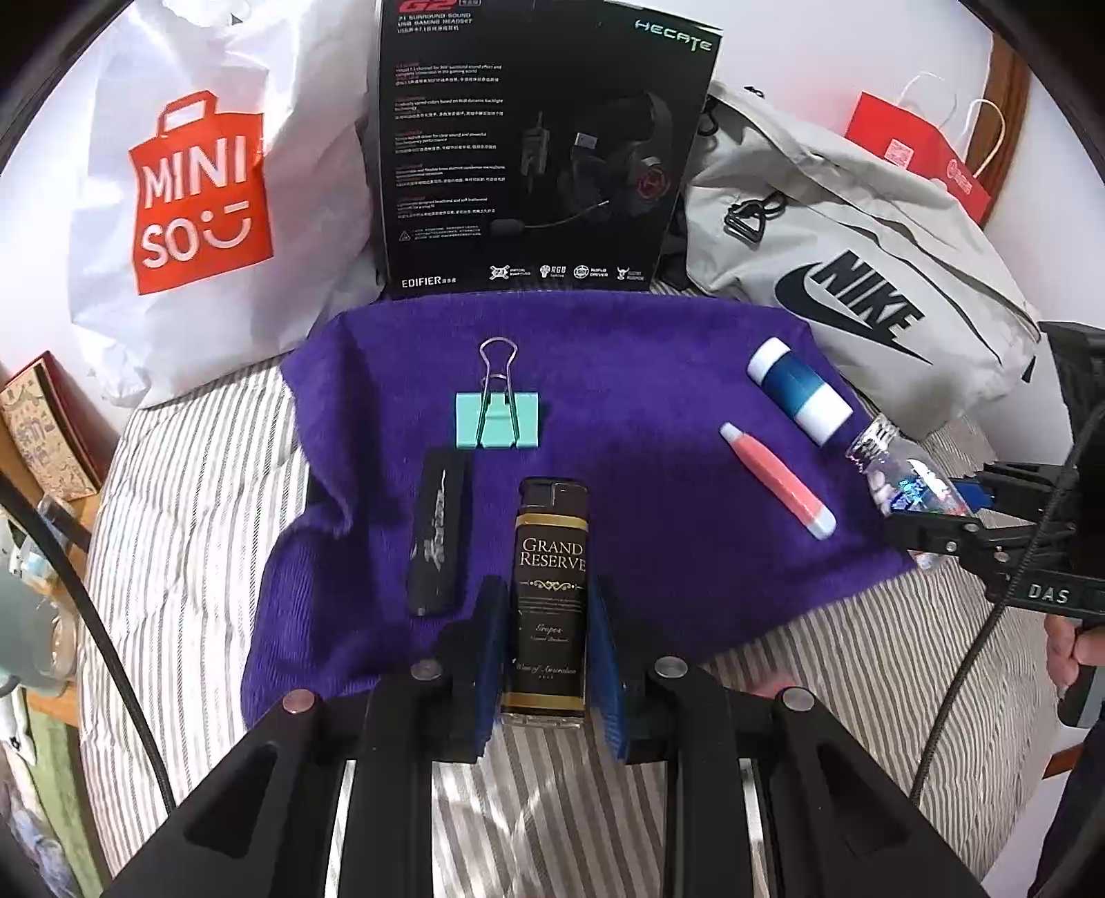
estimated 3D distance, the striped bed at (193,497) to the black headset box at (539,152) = 293 millimetres
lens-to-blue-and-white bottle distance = 234 millimetres
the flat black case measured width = 21 millimetres
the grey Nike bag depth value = 230 millimetres
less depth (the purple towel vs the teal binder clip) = The teal binder clip
